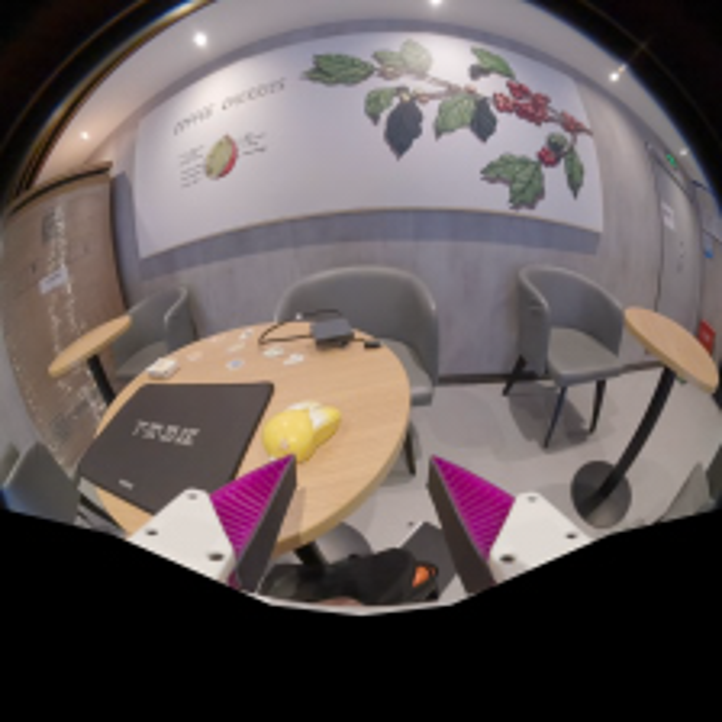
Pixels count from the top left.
i need the depth for the black box at <178, 427>
I need it in mm. A rough figure will do. Tell me briefly.
Answer:
323mm from the camera.
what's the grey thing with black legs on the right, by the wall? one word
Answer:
Chair
Quick sanity check: the round table at <372, 381> more than 900mm out from the camera? Write 1 for yes and 0 for no.
Answer:
0
Need the farther of the point at <462, 278> and the point at <140, 462> from the camera. Answer in a sentence.
Answer:
That's the point at <462, 278>.
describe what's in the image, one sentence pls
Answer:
A gripper with magenta-lined fingers is in front of a round wooden table holding a dark flat mat-like item, a yellow object and a small dark box with a cable, with grey chairs and a coffee plant mural behind.
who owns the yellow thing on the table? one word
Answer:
Unknown
Is the distance from the camera to the point at <352, 349> greater than the distance to the point at <491, 304>? Write 1 for yes and 0 for no.
Answer:
0
